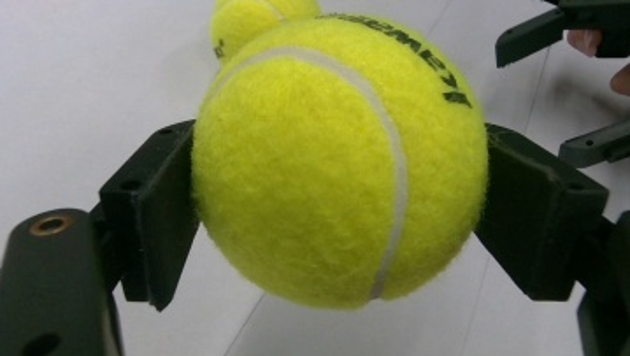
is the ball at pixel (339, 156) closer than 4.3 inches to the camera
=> yes
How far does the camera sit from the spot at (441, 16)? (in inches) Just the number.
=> 13.0
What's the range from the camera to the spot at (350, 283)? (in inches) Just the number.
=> 3.2
